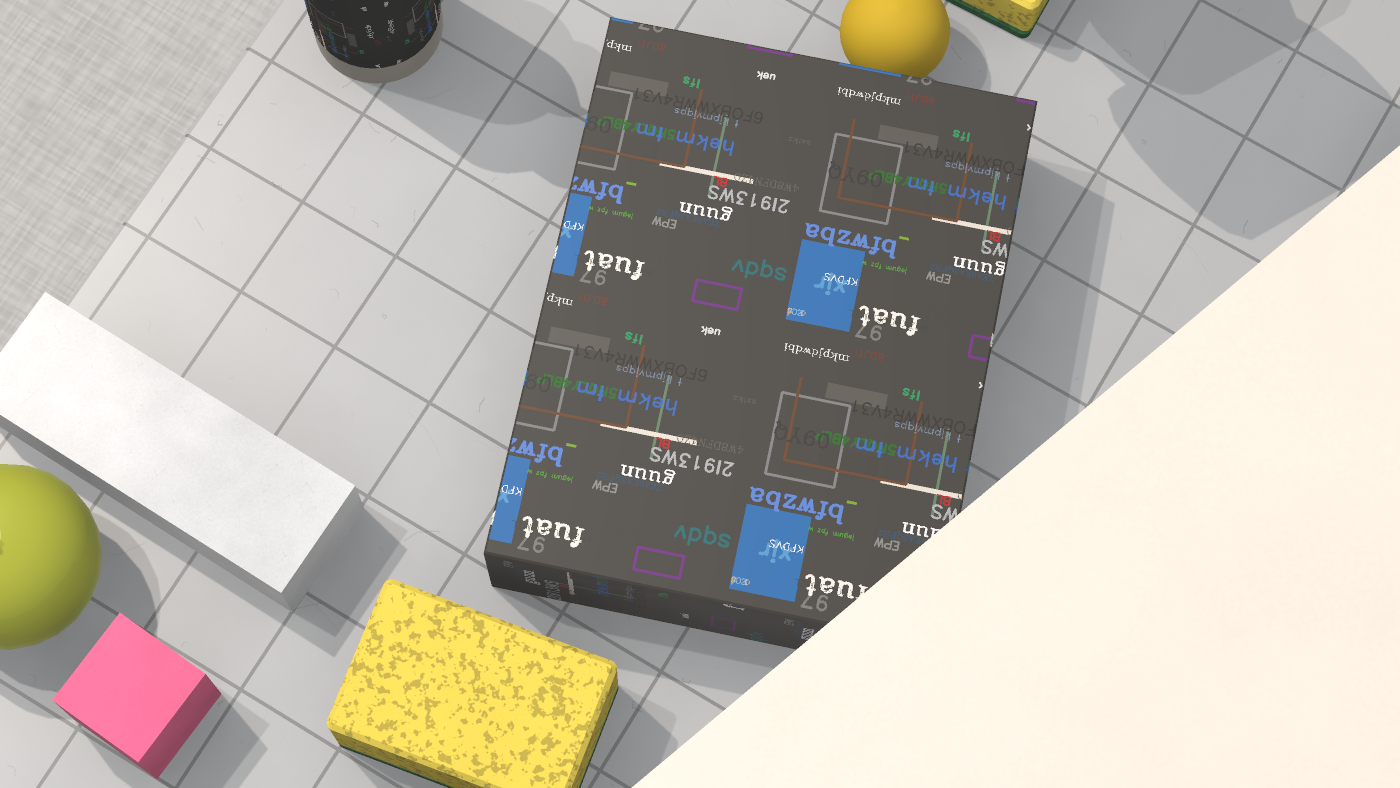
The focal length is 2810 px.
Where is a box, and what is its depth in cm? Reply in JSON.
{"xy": [757, 335], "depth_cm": 102.1}
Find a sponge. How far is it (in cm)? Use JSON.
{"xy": [470, 697], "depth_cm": 99.4}
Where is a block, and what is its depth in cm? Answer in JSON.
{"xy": [172, 452], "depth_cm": 102.6}
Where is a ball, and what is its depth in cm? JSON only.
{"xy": [895, 35], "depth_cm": 107.1}
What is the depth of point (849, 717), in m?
0.417
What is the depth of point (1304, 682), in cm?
41.9
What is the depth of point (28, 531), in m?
0.990
